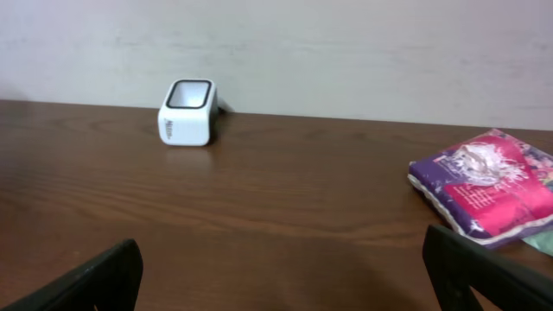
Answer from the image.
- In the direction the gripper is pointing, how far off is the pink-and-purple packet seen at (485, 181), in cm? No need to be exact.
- 19 cm
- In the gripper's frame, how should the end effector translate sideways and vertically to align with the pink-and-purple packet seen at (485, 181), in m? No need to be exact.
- right: 0.23 m; down: 0.08 m
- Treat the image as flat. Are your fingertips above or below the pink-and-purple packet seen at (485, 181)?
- below
